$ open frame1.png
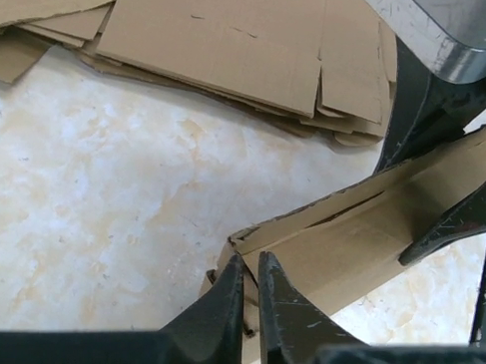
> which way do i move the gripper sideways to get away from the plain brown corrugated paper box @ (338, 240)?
Left.
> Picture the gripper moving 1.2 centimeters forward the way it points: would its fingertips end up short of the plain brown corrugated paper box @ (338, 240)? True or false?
True.
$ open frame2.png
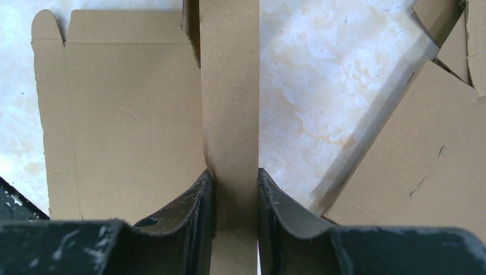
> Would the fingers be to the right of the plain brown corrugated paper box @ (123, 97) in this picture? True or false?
True.
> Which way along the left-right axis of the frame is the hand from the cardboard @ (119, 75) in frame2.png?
Right.
